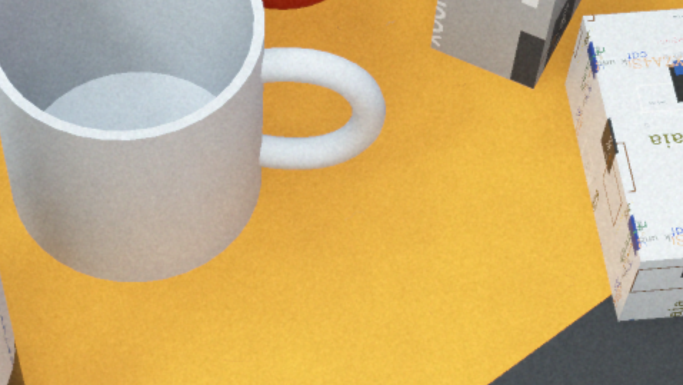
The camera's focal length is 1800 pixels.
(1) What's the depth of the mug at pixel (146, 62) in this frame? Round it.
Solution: 59 cm
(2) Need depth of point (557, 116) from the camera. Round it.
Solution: 60 cm
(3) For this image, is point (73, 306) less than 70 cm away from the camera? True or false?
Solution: True
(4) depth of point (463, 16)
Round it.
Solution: 59 cm
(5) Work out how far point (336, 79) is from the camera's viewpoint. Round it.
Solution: 52 cm
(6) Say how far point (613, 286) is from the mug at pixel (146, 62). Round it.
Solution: 17 cm
